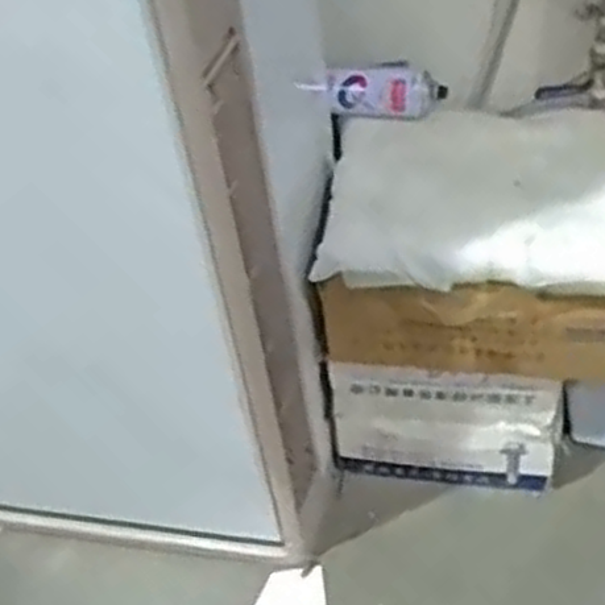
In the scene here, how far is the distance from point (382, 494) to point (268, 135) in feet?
1.956

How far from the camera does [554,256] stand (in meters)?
1.237

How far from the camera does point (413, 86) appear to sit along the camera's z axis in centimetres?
143.2

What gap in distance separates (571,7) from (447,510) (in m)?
0.784

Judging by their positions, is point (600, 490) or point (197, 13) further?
point (600, 490)

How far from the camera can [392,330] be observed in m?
1.399

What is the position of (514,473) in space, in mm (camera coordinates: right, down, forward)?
(336, 271, 1589)

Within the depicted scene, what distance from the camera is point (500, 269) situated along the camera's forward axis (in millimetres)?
1257

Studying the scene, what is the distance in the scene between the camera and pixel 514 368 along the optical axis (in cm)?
141.2

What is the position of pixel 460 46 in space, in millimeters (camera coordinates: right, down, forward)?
(221, -354, 1438)

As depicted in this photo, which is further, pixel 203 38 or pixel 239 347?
pixel 239 347

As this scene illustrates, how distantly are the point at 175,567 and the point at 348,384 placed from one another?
40.0 cm

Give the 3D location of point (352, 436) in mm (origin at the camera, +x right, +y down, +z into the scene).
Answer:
(80, 215, 1613)

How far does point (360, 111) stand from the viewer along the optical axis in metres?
1.440

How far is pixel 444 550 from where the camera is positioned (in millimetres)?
1638

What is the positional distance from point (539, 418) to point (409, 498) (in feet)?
0.874

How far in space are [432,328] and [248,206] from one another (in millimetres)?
403

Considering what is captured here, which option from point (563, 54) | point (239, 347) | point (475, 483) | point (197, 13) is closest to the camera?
point (197, 13)

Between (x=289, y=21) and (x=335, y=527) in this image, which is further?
(x=335, y=527)

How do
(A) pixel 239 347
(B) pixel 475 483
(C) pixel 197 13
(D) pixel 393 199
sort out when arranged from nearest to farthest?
(C) pixel 197 13
(A) pixel 239 347
(D) pixel 393 199
(B) pixel 475 483

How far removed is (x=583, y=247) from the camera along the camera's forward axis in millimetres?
1241

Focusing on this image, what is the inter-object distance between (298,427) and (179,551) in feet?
1.059

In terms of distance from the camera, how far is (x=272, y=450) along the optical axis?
136.5 cm
